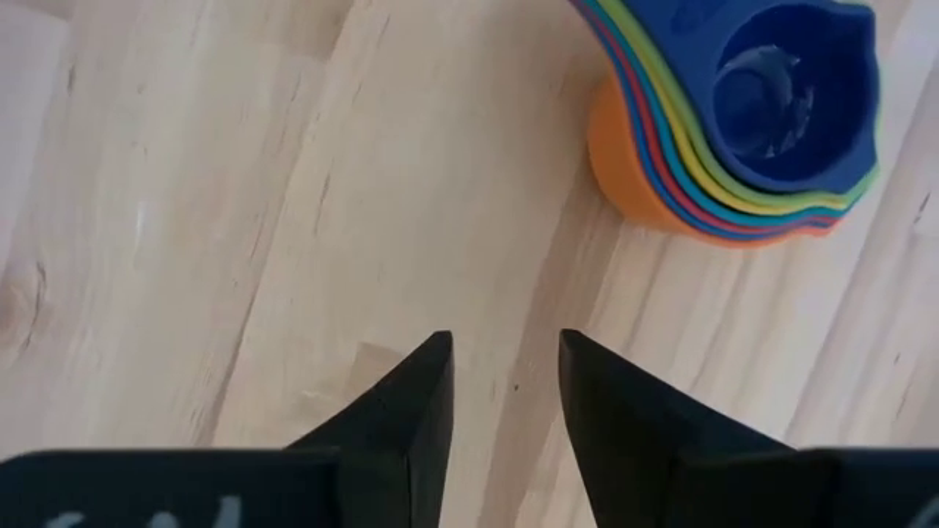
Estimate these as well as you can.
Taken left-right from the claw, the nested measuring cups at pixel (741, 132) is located 7.8 cm to the right.
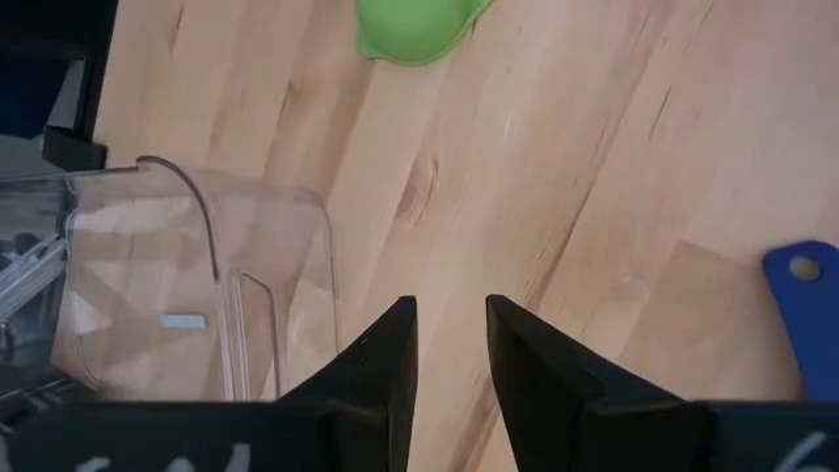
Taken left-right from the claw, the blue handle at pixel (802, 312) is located 15.7 cm to the right.
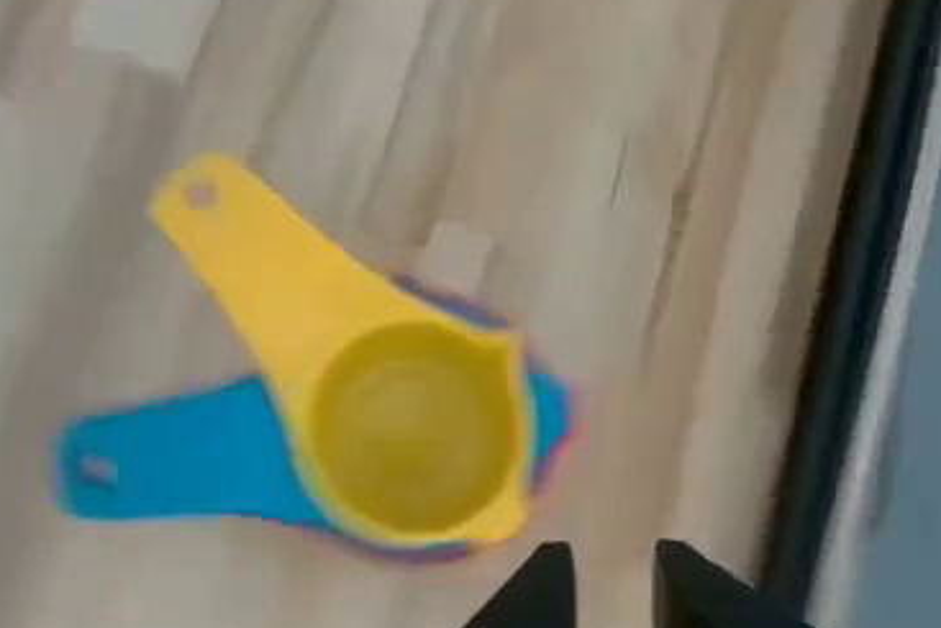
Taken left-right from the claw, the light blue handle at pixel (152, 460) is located 11.6 cm to the left.
